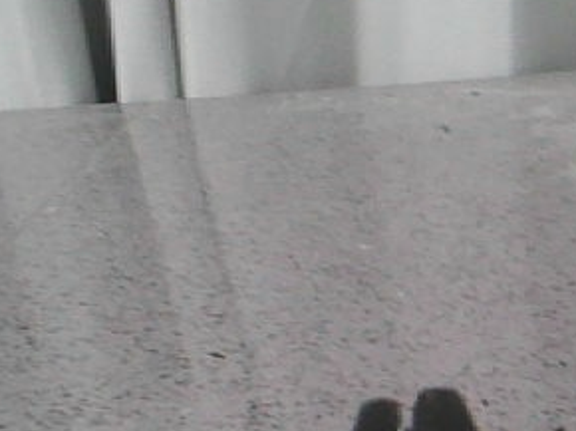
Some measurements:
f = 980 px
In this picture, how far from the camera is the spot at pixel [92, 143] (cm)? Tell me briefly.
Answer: The camera is separated from the spot at pixel [92, 143] by 61.3 cm.
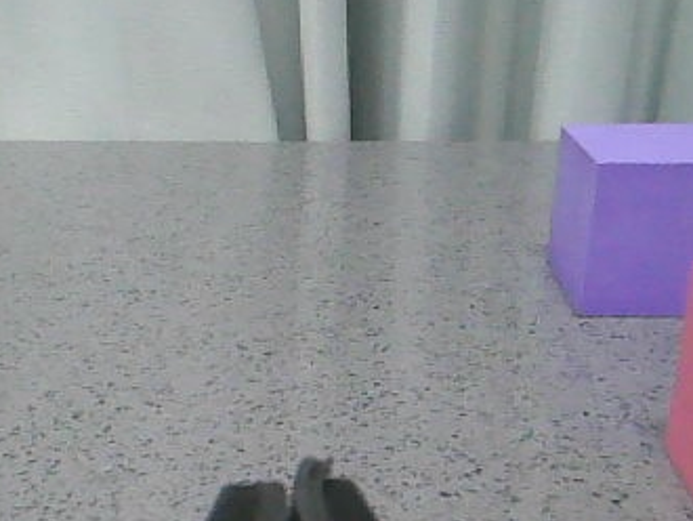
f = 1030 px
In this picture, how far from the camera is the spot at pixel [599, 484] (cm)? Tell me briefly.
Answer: The camera is separated from the spot at pixel [599, 484] by 28.2 cm.
